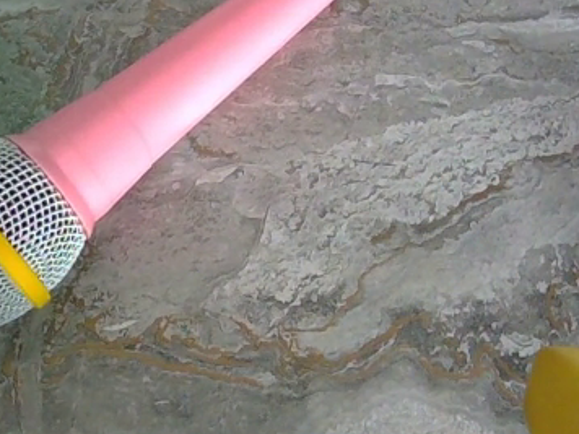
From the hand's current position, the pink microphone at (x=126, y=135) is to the left.
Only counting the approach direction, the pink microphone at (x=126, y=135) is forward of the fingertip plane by 3.9 in.
